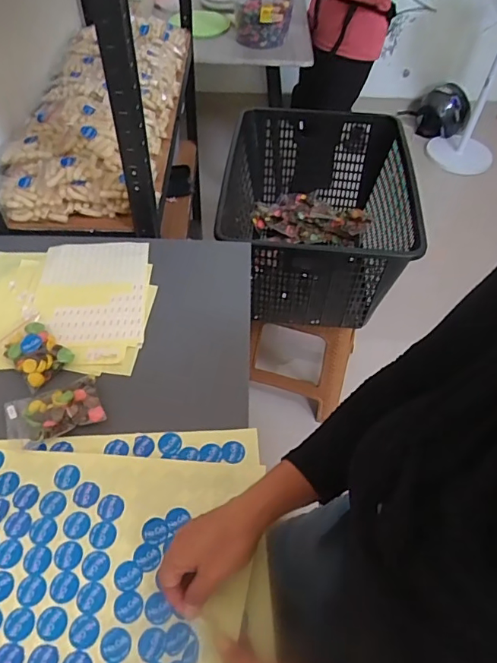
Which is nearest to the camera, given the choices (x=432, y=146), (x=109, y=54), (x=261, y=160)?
(x=109, y=54)

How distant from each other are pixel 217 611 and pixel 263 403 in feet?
2.982

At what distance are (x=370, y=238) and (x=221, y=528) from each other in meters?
0.931

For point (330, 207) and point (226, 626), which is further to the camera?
point (330, 207)

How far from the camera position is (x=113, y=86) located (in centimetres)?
63.4

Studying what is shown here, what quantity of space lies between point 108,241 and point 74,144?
0.209 meters

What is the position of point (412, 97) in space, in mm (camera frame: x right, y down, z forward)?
(818, -1169, 2404)

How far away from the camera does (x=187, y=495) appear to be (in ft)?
1.783

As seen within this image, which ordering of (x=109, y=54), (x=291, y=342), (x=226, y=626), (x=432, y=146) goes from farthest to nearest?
(x=432, y=146), (x=291, y=342), (x=109, y=54), (x=226, y=626)

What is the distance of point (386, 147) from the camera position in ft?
4.074

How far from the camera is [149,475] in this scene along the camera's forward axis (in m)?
0.551

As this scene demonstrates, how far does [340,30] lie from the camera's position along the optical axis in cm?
150.6

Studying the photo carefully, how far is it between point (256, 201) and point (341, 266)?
0.452 meters

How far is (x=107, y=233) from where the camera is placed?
0.821 meters

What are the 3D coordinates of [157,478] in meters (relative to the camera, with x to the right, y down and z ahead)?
(-0.103, 0.167, 0.550)

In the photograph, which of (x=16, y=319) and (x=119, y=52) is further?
(x=16, y=319)

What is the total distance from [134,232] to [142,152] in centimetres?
14.6

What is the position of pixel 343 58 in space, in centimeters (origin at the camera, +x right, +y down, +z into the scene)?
(30.9, -88.5, 155.8)

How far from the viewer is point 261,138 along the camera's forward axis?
122.4 centimetres

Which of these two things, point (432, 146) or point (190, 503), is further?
point (432, 146)

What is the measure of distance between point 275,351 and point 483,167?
134.7cm

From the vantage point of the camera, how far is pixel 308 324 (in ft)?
3.753

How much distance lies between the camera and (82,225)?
0.835 meters
